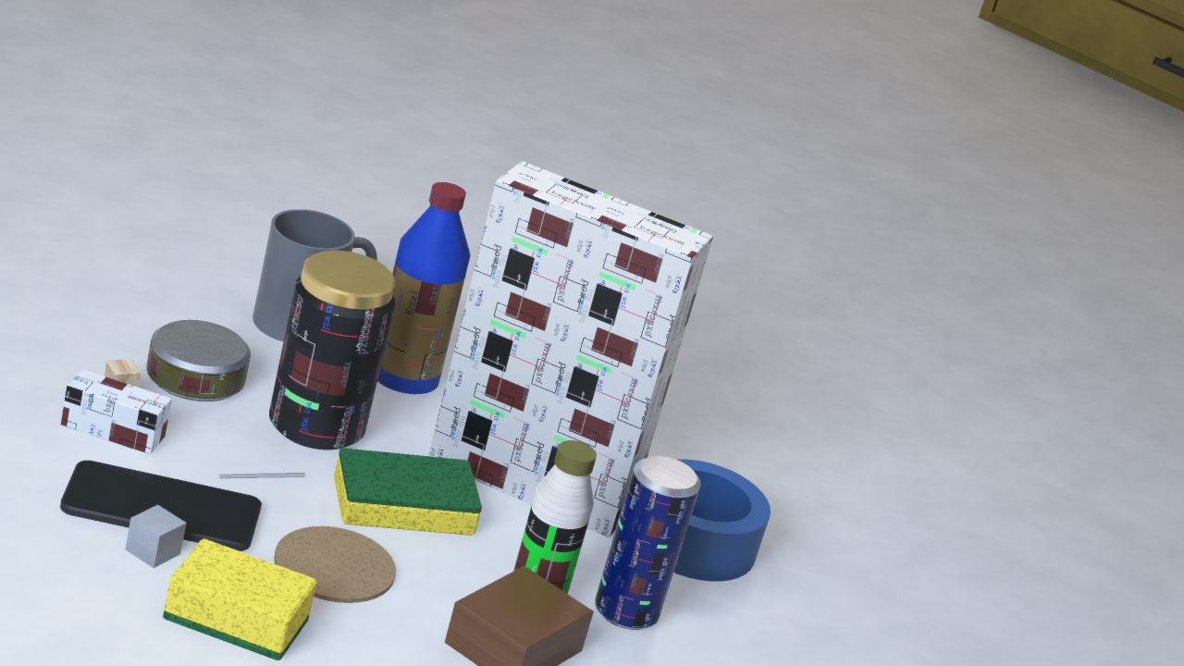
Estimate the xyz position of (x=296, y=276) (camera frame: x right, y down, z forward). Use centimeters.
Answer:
(-26.2, -5.0, 201.7)

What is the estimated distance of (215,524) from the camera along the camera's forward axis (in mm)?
1760

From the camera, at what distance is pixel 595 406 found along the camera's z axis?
185.3 cm

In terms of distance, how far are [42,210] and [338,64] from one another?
22.38 inches

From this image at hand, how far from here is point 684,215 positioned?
98.46 inches

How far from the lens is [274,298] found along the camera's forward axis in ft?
6.673

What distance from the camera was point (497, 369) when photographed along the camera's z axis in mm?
1874

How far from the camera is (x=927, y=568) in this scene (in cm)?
197.6

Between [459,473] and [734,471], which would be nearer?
[459,473]

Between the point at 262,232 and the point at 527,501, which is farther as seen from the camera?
the point at 262,232

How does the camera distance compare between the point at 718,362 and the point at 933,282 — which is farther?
the point at 933,282

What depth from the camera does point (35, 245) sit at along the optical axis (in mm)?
2092

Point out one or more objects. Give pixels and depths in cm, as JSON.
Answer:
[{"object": "sponge", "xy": [407, 491], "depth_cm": 182.9}, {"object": "jar", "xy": [332, 350], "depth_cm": 185.4}]

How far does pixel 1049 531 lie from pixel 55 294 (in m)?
0.924

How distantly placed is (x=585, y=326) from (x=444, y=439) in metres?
0.177

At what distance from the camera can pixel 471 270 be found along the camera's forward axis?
226.1 centimetres

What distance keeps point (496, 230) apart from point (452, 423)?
18.2 cm

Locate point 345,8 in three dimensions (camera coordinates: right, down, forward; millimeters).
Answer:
(-303, -398, 2796)
